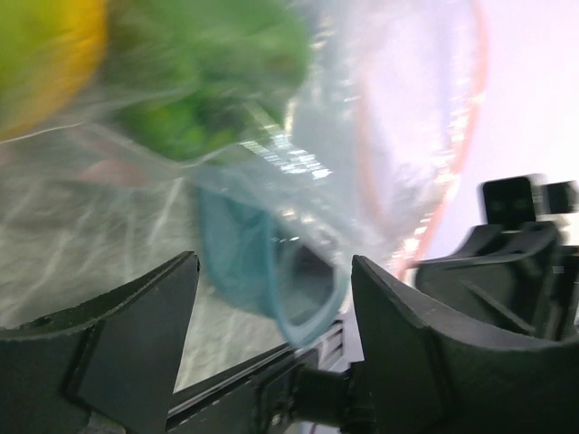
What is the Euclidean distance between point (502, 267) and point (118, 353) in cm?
20.3

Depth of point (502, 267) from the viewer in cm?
20.3

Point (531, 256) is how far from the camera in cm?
20.6

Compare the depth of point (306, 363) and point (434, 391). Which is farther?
point (306, 363)

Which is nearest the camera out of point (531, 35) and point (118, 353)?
point (118, 353)

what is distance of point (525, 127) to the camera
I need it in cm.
63.8

